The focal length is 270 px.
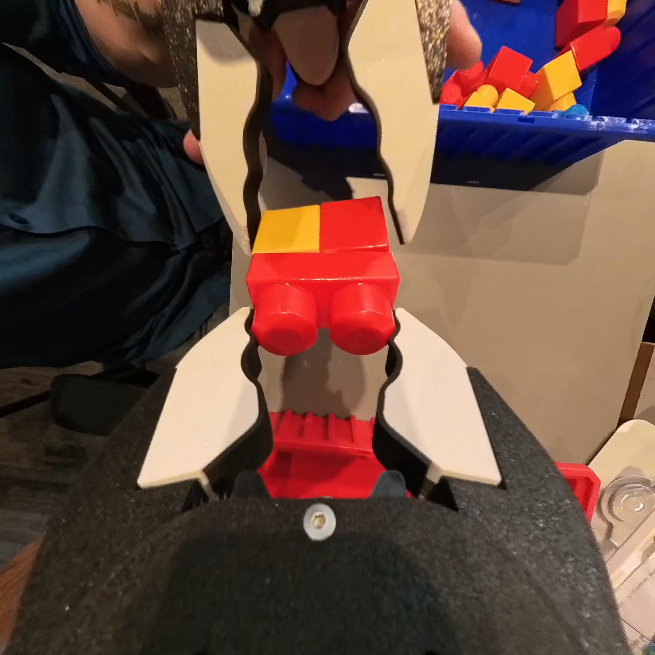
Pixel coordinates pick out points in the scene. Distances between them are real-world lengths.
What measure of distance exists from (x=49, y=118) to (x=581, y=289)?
2.288ft

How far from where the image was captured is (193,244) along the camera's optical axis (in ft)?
1.52

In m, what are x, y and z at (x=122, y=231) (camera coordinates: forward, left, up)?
(0.353, 0.264, 0.124)

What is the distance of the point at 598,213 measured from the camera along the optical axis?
0.36 m

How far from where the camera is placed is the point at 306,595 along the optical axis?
1.63 inches

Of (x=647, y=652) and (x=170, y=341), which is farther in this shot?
(x=170, y=341)

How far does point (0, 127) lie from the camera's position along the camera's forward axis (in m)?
0.27

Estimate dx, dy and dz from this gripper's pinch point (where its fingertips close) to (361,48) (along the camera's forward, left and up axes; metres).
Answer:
(-0.039, -0.015, 0.099)

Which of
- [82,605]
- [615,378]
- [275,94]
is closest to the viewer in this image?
[82,605]

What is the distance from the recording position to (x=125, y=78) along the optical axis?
1.020ft

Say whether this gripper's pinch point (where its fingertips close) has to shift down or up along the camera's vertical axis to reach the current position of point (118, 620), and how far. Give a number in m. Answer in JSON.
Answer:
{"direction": "down", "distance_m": 0.050}

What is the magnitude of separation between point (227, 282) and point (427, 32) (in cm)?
49.5

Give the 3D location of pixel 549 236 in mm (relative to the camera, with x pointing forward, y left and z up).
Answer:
(366, -295, 121)

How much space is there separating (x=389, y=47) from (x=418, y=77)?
0.049 ft

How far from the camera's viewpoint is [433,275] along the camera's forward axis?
14.87 inches

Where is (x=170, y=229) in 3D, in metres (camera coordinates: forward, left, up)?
(0.432, 0.247, 0.155)

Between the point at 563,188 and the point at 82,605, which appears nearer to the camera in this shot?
the point at 82,605

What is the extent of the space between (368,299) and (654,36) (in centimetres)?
45.1

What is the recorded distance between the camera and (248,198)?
13.8 cm

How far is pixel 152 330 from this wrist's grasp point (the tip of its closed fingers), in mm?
470

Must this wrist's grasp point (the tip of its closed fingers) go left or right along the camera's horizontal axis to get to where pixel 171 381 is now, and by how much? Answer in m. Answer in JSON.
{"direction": "left", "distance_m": 0.046}

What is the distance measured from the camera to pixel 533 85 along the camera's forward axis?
12.17 inches

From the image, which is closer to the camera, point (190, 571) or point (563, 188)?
point (190, 571)

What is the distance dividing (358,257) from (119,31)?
331mm

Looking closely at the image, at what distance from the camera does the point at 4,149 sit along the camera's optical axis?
0.892 ft

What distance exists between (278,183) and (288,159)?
1.27 inches

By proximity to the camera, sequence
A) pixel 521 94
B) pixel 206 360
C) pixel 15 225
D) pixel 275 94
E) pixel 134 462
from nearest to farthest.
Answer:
1. pixel 134 462
2. pixel 206 360
3. pixel 275 94
4. pixel 15 225
5. pixel 521 94
